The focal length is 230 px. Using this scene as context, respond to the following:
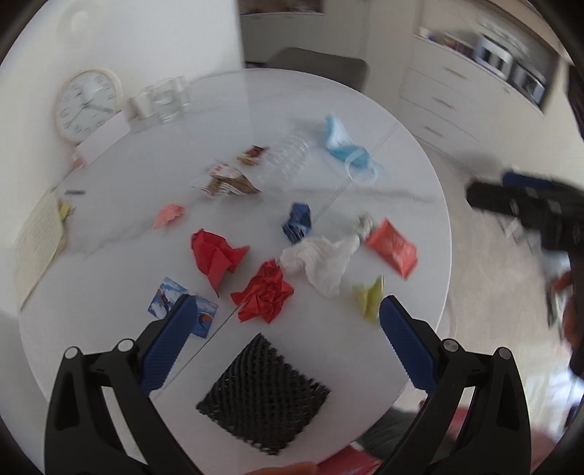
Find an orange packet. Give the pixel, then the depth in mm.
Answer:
(392, 250), 290 mm

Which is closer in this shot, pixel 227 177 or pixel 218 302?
pixel 218 302

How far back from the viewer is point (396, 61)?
1235mm

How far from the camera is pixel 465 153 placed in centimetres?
139.8

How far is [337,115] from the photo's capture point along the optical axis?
20.07 inches

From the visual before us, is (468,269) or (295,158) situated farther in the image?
(468,269)

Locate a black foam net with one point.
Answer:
[262, 396]

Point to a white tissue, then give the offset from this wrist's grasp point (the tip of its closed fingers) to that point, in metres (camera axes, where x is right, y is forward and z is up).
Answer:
(321, 261), offset (0.045, 0.165, 0.003)

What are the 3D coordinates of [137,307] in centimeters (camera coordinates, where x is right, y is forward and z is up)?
(-22.9, 27.6, -10.6)

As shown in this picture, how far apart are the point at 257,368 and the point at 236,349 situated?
0.141 ft

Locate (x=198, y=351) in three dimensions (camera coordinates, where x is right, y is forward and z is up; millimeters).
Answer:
(-116, 249, -147)

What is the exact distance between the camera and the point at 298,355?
0.810 ft

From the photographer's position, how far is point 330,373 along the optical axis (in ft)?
0.765

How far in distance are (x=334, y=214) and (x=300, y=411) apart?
28.2cm

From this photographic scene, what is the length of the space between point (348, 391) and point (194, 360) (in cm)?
19.8

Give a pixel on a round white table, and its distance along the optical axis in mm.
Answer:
[109,227], 354 mm

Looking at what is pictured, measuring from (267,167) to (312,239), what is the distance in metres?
0.188

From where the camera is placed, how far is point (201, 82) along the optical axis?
713 millimetres

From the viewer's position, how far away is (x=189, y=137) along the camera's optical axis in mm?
482

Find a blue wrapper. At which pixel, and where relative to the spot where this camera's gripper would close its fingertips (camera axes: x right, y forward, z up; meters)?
[297,222], offset (0.014, 0.189, 0.057)

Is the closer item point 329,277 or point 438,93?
point 329,277

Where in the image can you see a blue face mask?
(341, 144)

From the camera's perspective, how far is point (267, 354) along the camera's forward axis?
233 mm
